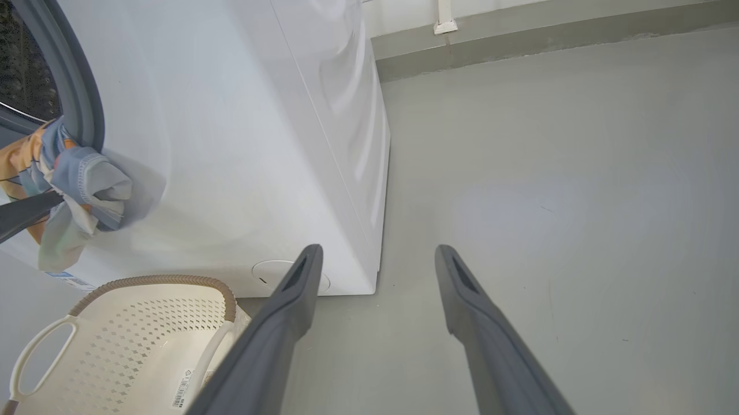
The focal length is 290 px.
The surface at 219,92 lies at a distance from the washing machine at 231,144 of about 4.5 centimeters.
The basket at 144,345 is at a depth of 45.8 centimeters.
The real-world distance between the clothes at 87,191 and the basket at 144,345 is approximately 34.1 centimeters.
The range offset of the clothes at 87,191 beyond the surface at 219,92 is 6.0 centimeters.
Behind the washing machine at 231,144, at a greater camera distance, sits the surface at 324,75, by 5.3 centimeters.
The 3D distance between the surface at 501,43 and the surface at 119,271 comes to 100.0 centimeters.
